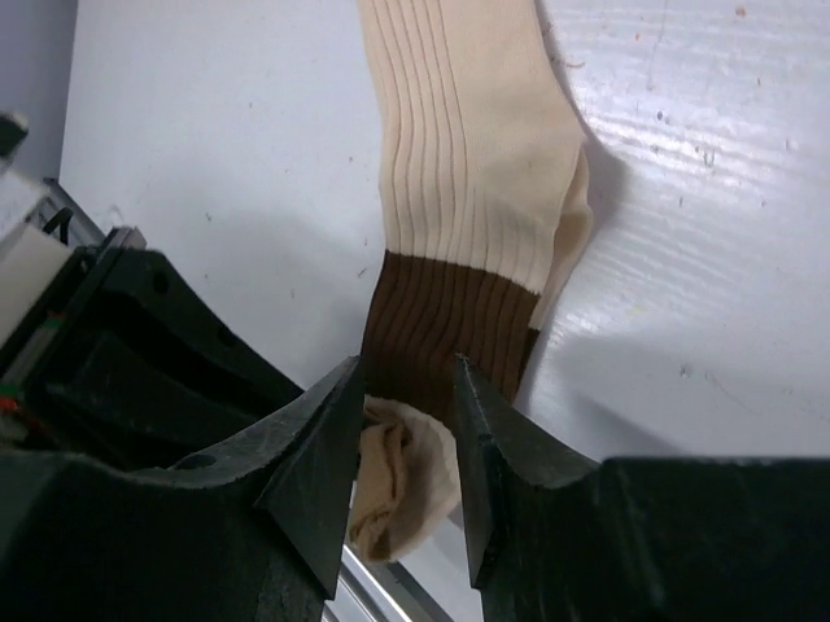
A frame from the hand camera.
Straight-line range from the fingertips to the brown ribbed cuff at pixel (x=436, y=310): 6 centimeters.
